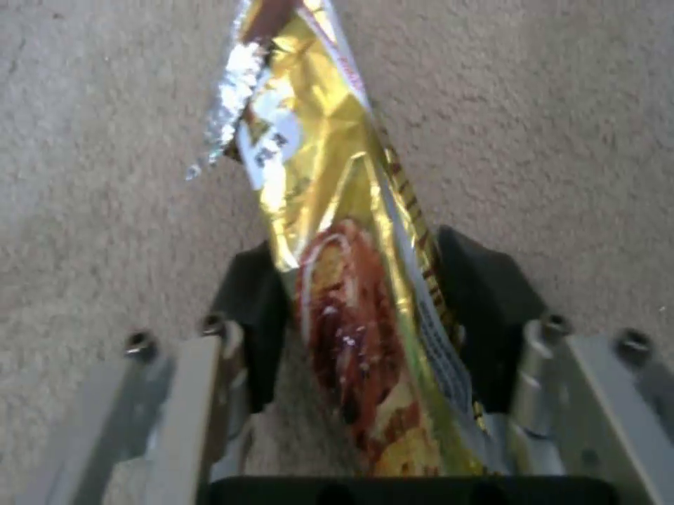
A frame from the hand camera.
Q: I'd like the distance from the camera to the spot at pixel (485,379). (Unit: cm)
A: 10 centimetres
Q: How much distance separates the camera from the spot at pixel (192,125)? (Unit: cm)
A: 15 centimetres
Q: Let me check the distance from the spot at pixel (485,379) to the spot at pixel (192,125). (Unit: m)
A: 0.13 metres
